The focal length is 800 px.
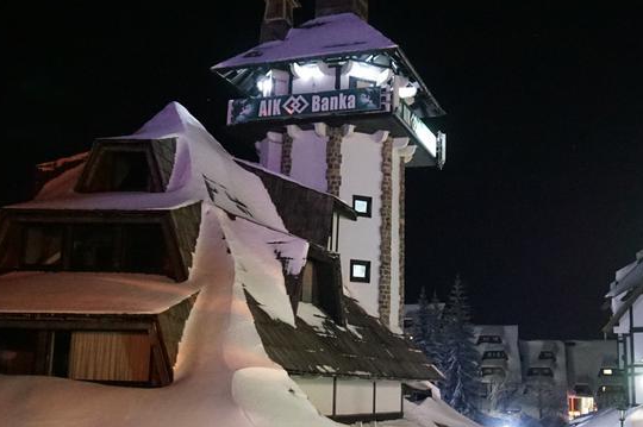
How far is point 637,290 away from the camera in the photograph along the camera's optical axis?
43256mm

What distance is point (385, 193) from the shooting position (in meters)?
38.9

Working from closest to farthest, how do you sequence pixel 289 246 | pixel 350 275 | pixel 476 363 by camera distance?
pixel 289 246 < pixel 350 275 < pixel 476 363

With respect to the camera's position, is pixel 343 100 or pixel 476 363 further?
pixel 476 363

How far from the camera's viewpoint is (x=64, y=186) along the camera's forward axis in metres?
28.6

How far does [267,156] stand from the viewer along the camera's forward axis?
132ft

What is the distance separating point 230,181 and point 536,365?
54.8 meters

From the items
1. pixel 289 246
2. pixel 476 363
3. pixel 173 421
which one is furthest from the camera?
pixel 476 363

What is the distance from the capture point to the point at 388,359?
2908 centimetres

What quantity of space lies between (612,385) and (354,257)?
32604 millimetres

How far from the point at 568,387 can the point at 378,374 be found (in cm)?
5335

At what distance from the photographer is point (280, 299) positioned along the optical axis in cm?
2408

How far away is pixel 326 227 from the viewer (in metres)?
32.9

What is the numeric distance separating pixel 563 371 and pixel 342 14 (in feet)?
156

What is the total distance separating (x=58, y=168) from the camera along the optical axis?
31.8 m

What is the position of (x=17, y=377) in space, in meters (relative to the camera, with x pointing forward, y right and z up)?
(21.23, -7.66, -4.17)

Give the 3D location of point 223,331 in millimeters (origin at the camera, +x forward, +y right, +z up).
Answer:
(21081, -2511, -3053)

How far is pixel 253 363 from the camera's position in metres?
20.3

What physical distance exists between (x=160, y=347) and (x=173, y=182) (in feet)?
22.4

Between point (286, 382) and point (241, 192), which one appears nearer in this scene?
point (286, 382)

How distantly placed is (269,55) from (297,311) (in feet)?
61.4

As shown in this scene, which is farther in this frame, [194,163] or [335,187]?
[335,187]

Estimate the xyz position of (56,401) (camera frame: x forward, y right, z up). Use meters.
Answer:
(20.11, -6.35, -4.54)
